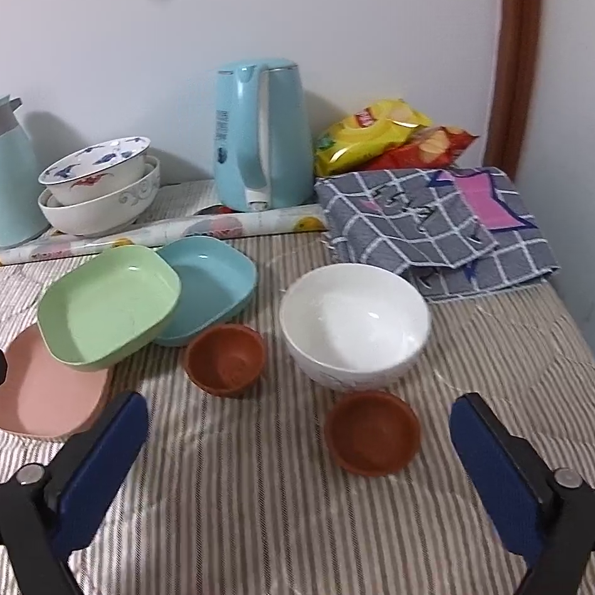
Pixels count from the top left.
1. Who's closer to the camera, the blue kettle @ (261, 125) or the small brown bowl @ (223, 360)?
the small brown bowl
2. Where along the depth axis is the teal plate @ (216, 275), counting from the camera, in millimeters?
429 mm
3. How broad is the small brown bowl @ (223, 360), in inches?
2.7 in
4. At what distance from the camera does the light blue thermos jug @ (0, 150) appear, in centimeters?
42.8 cm
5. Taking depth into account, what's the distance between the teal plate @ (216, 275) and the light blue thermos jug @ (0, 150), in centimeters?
40.9 cm
